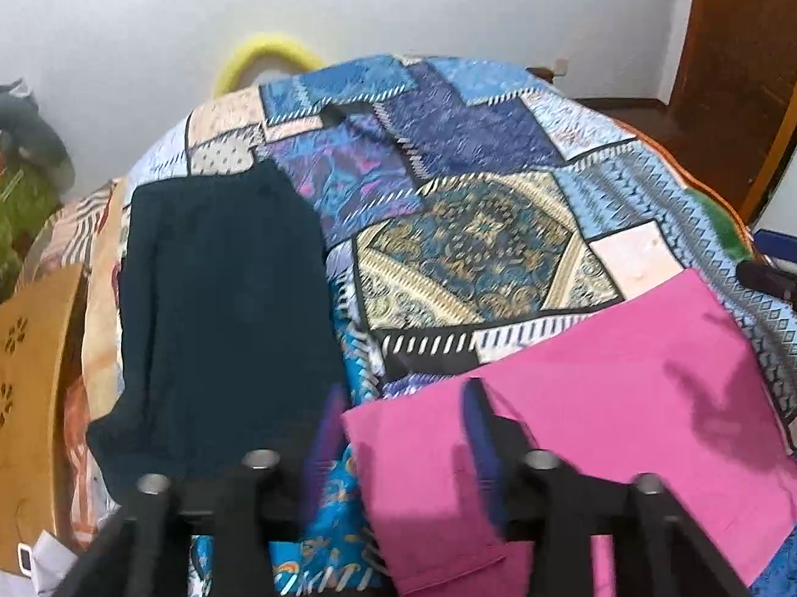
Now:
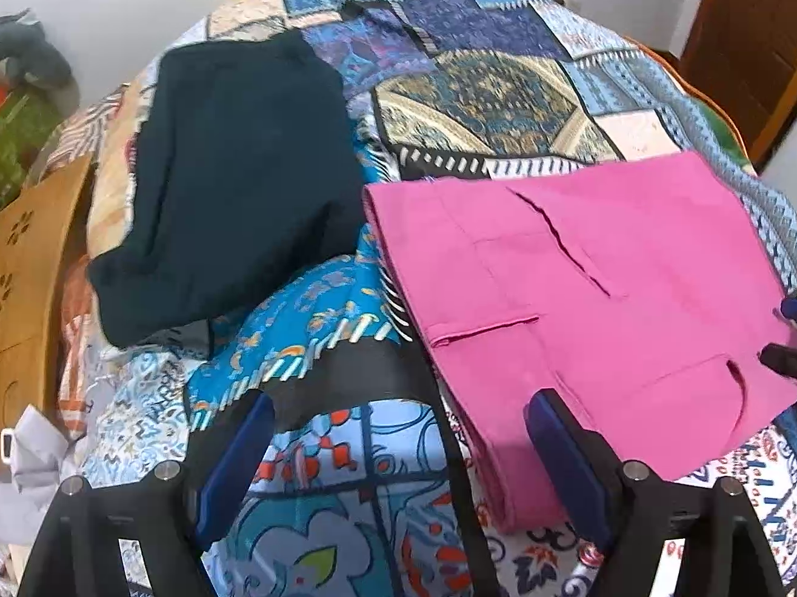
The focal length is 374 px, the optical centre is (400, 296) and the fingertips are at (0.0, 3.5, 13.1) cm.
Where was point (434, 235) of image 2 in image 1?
[409, 471]
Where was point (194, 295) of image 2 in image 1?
[196, 472]
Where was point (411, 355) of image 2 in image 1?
out of view
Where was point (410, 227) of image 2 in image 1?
[385, 464]
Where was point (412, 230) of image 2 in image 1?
[387, 467]
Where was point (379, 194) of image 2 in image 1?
[353, 423]
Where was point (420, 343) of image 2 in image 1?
[396, 591]
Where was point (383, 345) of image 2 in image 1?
[364, 593]
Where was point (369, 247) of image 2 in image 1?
[350, 478]
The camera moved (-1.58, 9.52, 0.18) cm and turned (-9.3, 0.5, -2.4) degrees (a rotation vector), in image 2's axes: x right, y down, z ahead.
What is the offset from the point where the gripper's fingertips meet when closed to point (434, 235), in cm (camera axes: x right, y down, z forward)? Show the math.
Match in image 1: (409, 471)
Lens distortion: too large to triangulate
Depth ≈ 18.1 cm
Right of the camera = (x - centre x) * depth / focal length = (434 - 400) * 18.1 / 374 = 1.6 cm
Down from the camera = (y - centre y) * depth / focal length = (235 - 296) * 18.1 / 374 = -3.0 cm
From the fingertips = (right, down, depth) - fingertips = (1.6, -3.0, 18.1) - (0.0, 3.5, 13.1) = (1.6, -6.5, 5.0) cm
Is that point where the fingertips would close? no
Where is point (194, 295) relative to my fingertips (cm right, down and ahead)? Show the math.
Match in image 1: (196, 472)
Lens distortion: too large to triangulate
Depth ≈ 24.1 cm
Right of the camera ≈ -14.9 cm
Down from the camera ≈ -0.1 cm
From the fingertips = (right, down, depth) - fingertips = (-14.9, -0.1, 24.1) - (0.0, 3.5, 13.1) = (-14.9, -3.6, 11.0) cm
Is that point where the fingertips would close? no
